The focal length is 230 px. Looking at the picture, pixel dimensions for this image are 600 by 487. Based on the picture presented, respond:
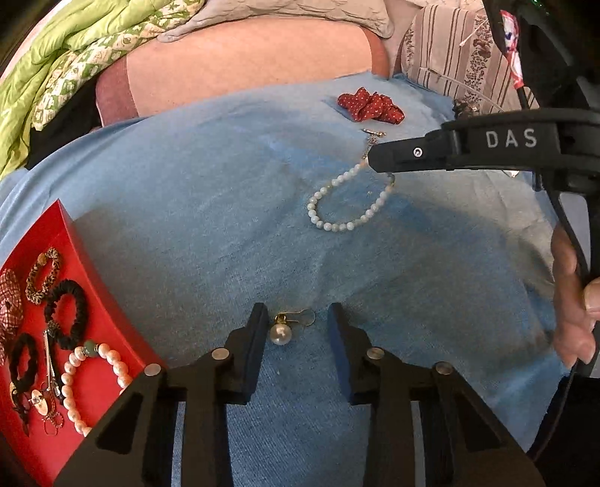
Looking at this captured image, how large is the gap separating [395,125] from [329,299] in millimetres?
295

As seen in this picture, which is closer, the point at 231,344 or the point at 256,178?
the point at 231,344

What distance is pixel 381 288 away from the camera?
0.440 feet

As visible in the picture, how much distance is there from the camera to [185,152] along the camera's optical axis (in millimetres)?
226

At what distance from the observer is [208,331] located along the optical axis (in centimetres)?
11.5

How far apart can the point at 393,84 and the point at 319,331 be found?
63.9cm

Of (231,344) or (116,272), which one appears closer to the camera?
(231,344)

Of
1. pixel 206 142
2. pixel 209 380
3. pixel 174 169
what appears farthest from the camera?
pixel 206 142

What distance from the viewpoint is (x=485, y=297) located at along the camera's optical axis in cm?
12.8

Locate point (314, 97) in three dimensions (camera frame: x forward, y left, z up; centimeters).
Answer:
(34.4, -3.0, 27.1)

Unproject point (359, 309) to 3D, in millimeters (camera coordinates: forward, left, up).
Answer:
(126, -35, -34)

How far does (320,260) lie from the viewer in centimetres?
14.6

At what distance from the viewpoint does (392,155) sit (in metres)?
0.118

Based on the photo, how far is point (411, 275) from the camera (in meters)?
0.140

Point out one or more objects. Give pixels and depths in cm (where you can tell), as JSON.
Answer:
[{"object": "blue cloth", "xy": [210, 210], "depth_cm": 17.1}, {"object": "striped cushion", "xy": [461, 60]}, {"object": "pearl bracelet", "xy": [94, 375]}, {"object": "pearl drop earring", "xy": [280, 333], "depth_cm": 11.1}, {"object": "red tray", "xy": [71, 240]}]

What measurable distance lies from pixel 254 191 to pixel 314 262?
8.3 cm

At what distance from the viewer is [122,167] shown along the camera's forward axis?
0.710 ft

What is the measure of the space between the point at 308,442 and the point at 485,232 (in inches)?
8.80
